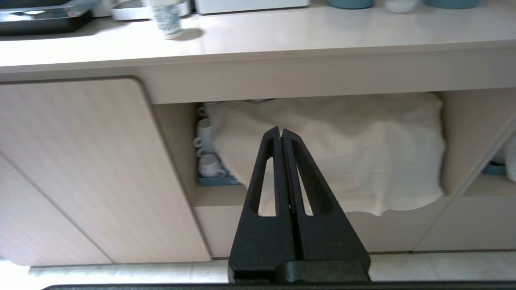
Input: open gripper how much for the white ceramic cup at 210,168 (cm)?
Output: 8.0 centimeters.
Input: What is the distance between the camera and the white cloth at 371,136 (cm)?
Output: 75.0 centimeters.
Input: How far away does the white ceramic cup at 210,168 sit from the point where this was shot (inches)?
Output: 33.3 inches.
